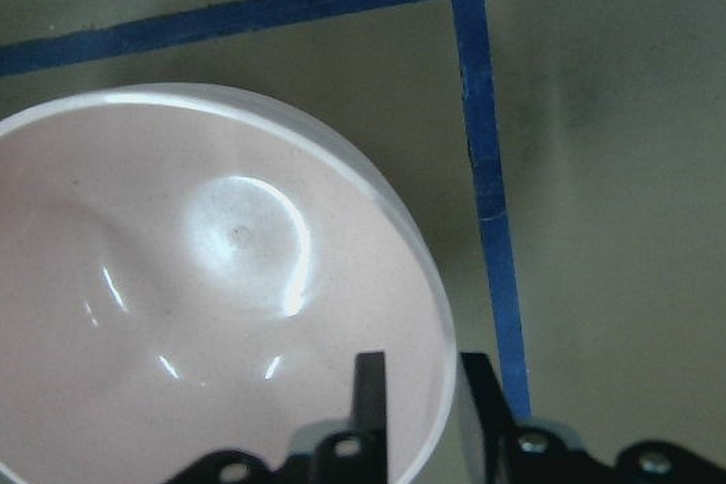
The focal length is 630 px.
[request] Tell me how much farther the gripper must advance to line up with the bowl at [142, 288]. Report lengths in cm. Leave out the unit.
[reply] 5.7
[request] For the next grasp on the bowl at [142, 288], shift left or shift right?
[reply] left
